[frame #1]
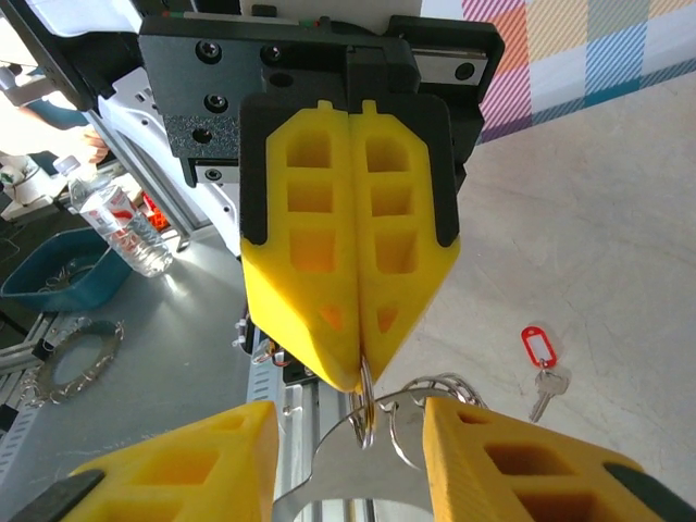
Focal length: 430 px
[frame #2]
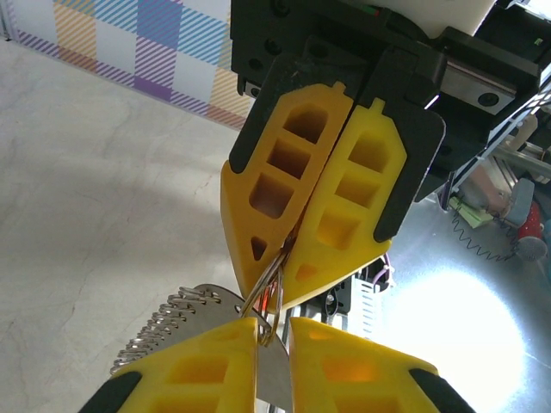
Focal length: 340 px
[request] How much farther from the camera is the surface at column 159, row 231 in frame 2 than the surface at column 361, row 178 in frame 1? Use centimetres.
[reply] 37.4 centimetres.
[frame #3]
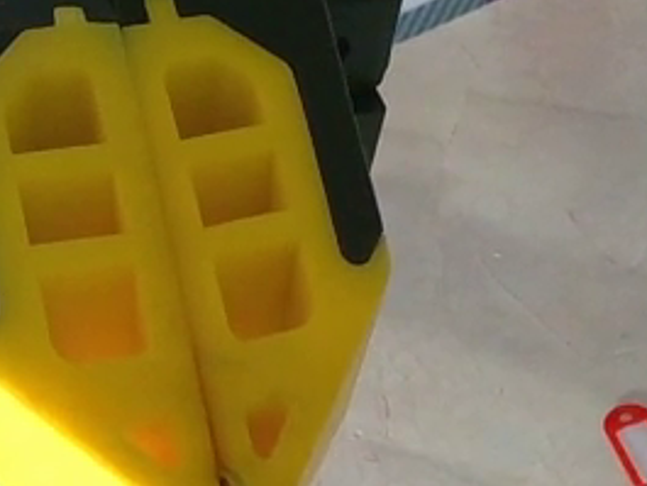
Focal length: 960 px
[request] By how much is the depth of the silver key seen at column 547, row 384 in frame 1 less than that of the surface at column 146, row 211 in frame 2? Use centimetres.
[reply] 10.3 centimetres.
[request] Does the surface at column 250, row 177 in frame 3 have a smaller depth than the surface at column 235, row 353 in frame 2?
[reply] No.
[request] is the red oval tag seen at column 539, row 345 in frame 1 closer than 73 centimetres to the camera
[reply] Yes.
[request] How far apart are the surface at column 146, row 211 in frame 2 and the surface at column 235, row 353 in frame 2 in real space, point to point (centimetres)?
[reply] 45.2 centimetres.
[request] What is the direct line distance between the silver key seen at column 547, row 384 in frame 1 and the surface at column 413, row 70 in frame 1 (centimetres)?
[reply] 36.0 centimetres.
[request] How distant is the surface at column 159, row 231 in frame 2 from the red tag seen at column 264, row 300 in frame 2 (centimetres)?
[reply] 40.9 centimetres.
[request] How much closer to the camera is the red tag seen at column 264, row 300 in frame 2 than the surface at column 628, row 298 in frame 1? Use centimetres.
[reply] 32.4 centimetres.
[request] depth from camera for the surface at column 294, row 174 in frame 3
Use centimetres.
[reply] 11.0 centimetres.
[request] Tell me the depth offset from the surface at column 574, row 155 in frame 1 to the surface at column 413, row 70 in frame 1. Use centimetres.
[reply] -48.1 centimetres.
